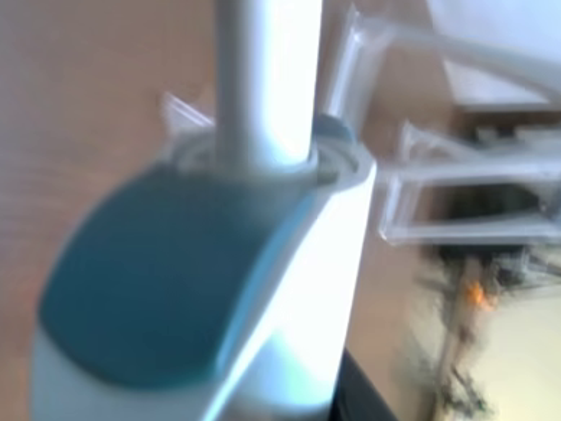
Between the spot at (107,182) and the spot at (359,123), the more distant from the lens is the spot at (359,123).
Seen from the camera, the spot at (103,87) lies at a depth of 22 cm.
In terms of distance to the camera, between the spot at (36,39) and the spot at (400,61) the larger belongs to the spot at (400,61).
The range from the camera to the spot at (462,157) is 38 cm.
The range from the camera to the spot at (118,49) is 22 cm.
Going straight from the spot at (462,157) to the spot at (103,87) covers 28 cm.
